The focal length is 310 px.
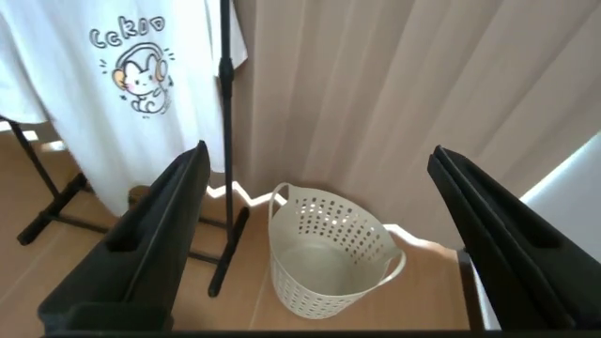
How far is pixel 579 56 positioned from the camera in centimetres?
75.8

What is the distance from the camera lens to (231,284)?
1102 mm

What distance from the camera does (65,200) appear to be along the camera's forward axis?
116.5 cm

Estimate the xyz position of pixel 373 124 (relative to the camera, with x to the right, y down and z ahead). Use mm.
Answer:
(260, -168, 1060)

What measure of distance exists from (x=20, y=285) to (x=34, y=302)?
0.088 meters

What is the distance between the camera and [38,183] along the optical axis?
4.200 ft

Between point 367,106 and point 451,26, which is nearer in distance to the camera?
point 451,26

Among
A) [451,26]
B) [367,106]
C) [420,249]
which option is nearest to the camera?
[451,26]

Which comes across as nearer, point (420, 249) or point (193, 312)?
point (193, 312)

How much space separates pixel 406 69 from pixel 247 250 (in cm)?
86.6

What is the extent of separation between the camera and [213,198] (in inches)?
52.44

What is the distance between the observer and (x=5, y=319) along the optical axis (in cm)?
93.6

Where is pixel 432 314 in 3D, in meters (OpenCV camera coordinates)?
(0.507, 0.541, 1.140)

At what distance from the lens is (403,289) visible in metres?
1.189

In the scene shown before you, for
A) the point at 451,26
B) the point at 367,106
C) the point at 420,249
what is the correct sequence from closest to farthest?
the point at 451,26 → the point at 367,106 → the point at 420,249

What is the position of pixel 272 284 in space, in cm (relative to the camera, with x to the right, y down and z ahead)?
(-9.9, 42.2, 112.5)

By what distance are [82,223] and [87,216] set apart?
0.038m

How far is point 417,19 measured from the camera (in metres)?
0.774

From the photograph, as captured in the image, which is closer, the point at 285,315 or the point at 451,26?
the point at 451,26

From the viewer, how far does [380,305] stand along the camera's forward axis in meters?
1.136

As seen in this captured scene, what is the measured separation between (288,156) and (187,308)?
666 millimetres

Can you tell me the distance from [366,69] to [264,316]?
0.890 m

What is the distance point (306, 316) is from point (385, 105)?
779 mm
